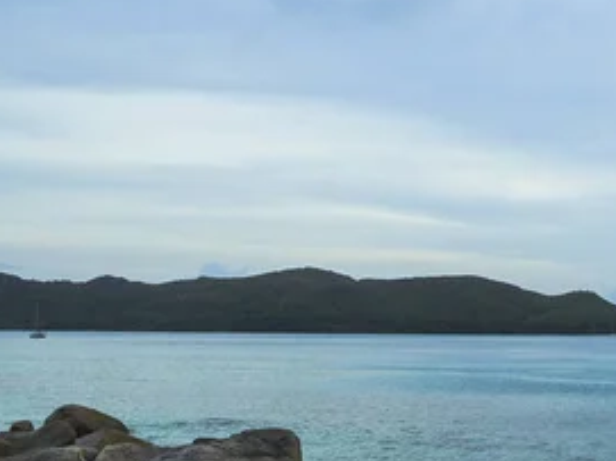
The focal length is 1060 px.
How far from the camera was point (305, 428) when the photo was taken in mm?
31892

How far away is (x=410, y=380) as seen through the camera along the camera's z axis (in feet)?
197

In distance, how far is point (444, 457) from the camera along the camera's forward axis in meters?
24.0

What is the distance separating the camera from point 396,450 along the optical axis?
25.2 metres

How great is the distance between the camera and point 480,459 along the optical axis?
2364 cm

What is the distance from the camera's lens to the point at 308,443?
2707cm

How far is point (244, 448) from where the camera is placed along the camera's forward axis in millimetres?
11958

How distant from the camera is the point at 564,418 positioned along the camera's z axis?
115 feet

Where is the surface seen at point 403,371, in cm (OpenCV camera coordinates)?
(654, 960, 7162)

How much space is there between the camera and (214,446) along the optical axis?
40.6 feet

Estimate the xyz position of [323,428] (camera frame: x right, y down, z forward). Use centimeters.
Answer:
(50, 595, 3179)

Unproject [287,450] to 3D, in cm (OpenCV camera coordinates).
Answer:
(-22, 247, 1186)
